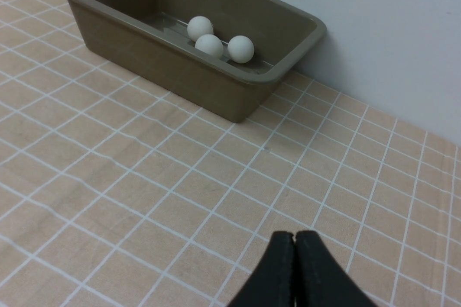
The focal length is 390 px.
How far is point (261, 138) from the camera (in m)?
0.493
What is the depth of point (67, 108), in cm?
44.9
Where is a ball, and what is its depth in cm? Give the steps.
Location: (241, 45)
Edge pixels: (234, 37), (247, 61)
Size in pixels = √((247 - 234)² + (61 - 37)²) = 27 px
Physical size ≈ 3.9 cm
Depth = focal length · physical size / size in pixels = 390 · 3.9 / 27 = 56.3 cm
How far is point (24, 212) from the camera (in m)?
0.346
